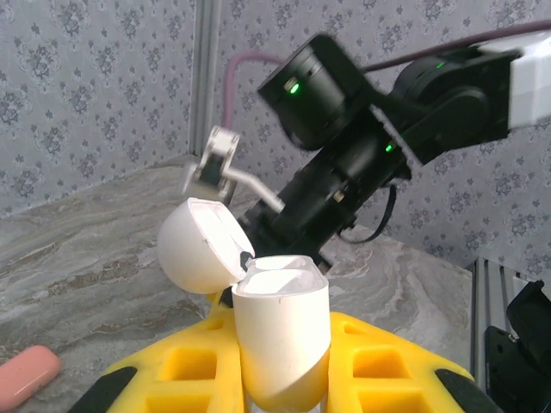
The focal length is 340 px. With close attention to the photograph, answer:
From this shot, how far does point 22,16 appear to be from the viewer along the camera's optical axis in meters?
0.485

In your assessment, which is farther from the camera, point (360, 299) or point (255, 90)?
point (255, 90)

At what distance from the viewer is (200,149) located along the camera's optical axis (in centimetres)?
94.2

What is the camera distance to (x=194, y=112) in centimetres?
89.0

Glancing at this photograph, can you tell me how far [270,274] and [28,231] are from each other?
586mm

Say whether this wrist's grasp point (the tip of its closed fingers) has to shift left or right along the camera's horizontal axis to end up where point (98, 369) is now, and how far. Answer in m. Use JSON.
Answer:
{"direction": "left", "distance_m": 0.189}

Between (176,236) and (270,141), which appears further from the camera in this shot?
(270,141)

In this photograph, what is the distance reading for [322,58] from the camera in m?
0.223

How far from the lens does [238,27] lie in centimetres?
78.3

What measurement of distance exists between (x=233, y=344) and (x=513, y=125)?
24.9 centimetres

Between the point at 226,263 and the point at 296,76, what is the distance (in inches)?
7.00

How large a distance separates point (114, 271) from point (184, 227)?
45.9 cm

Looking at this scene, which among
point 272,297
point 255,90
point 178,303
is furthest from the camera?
point 255,90

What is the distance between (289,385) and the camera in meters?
0.065

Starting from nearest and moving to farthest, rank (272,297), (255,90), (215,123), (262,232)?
(272,297) → (262,232) → (255,90) → (215,123)

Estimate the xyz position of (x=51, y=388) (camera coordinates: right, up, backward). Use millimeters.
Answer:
(-221, -181, -333)

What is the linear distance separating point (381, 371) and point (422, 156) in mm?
204

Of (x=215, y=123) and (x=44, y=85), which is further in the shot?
(x=215, y=123)

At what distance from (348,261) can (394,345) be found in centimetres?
54.7

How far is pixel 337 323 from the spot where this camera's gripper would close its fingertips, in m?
0.019

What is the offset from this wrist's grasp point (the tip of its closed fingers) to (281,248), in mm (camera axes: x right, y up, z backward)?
(3, 5, -149)

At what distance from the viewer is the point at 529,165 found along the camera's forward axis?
60.2 centimetres

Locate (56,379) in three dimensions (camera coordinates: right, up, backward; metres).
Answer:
(-0.222, -0.176, -0.341)

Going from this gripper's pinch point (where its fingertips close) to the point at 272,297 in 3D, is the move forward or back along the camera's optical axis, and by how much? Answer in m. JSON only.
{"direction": "back", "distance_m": 0.028}

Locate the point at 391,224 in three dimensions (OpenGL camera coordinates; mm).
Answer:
(268, -40, -768)

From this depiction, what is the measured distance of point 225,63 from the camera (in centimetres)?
82.9

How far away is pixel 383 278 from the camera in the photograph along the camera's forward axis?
0.581 meters
